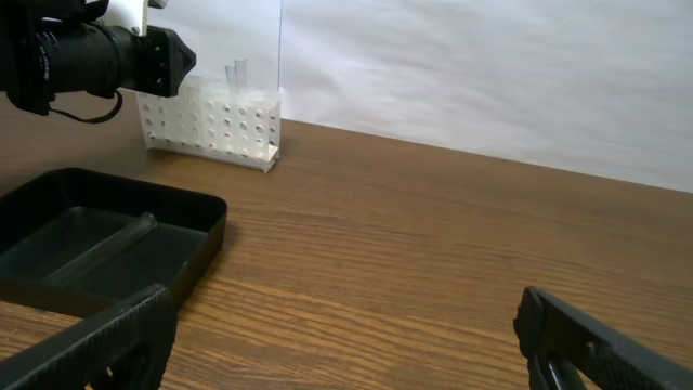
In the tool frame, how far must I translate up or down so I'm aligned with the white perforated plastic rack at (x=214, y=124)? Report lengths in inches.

Down 2.4 in.

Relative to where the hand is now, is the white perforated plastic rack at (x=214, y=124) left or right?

Left.

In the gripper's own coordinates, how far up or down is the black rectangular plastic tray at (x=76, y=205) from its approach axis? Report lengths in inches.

Down 4.2 in.

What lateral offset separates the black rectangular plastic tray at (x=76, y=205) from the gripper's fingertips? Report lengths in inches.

Left 11.2 in.

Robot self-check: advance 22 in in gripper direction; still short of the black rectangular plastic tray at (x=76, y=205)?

No.

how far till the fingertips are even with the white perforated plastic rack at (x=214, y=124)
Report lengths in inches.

About 15.0 in.

